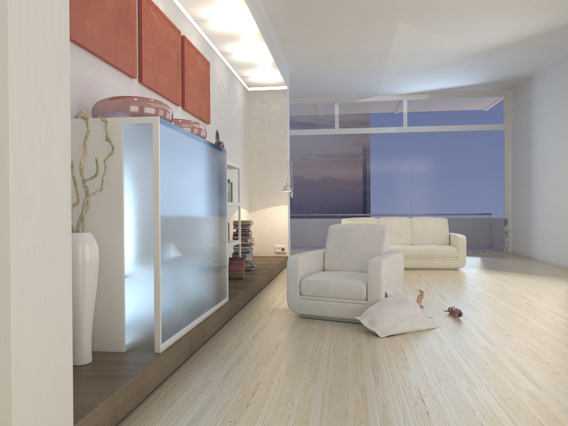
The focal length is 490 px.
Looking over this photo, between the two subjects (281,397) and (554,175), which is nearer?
(281,397)

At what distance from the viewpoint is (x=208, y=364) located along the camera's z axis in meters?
3.20

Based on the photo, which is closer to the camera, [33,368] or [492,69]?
[33,368]

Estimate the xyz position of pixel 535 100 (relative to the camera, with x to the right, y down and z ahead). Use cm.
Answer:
(481, -216, 941)

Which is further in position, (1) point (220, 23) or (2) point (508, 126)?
(2) point (508, 126)

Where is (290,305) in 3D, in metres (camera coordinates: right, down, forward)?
(0.06, 0.87, 4.59)

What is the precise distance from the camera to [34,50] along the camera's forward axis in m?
1.70

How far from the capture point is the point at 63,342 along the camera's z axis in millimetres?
1860

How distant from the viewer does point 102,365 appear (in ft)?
8.80

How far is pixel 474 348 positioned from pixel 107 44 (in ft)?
11.3

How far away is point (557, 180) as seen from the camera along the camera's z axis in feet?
27.7

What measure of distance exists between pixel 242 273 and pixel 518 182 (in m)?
7.11

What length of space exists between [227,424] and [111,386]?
59 cm

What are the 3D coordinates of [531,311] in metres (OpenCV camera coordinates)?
(2.41, 0.96, 4.78)

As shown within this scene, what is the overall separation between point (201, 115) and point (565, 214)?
619 centimetres

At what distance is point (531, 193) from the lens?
9.64 m

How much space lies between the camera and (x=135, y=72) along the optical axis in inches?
161

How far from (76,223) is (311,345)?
6.06 feet

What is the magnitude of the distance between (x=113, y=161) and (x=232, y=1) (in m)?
3.09

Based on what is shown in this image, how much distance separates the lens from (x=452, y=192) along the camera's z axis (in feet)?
36.2

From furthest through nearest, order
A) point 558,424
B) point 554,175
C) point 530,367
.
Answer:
point 554,175, point 530,367, point 558,424

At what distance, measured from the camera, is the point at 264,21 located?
6.46 metres

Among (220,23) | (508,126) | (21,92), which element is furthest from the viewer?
(508,126)
